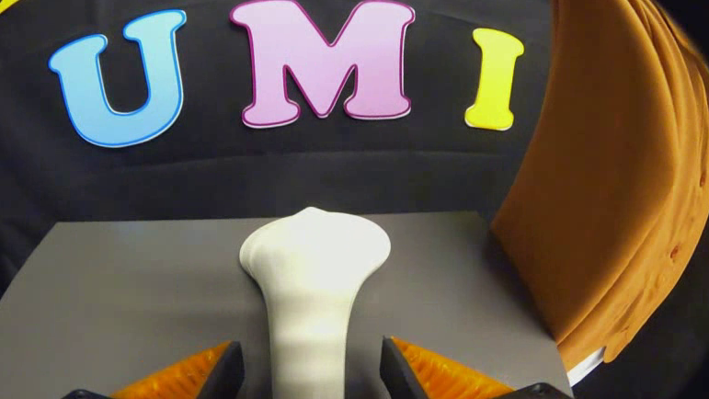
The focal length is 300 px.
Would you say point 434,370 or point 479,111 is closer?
point 434,370

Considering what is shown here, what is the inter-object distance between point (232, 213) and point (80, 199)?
0.429 meters

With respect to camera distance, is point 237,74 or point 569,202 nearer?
point 569,202

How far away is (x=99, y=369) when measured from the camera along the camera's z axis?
123 millimetres

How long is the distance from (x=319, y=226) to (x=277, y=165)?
433 millimetres

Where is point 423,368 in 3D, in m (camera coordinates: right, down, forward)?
(0.033, 0.082, 0.108)

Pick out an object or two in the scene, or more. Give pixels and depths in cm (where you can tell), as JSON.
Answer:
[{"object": "grey bench", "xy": [121, 301], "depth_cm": 18.2}, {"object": "glossy white plastic garment steamer", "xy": [311, 319]}, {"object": "orange cloth garment", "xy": [600, 172]}]

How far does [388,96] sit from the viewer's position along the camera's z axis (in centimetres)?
59.6

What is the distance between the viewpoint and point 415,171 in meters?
0.723

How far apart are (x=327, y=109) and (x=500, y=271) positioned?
475 millimetres

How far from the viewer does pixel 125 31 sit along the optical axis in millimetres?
364

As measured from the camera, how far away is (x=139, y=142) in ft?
1.679

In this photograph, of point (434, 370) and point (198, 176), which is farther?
point (198, 176)

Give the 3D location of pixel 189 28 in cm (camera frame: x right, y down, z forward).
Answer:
(-28.8, -38.2, 41.4)

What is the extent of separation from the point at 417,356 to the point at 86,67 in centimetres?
74.5

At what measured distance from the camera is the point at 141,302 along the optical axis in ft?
0.610

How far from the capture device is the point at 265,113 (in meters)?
0.556

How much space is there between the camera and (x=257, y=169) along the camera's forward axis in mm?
625
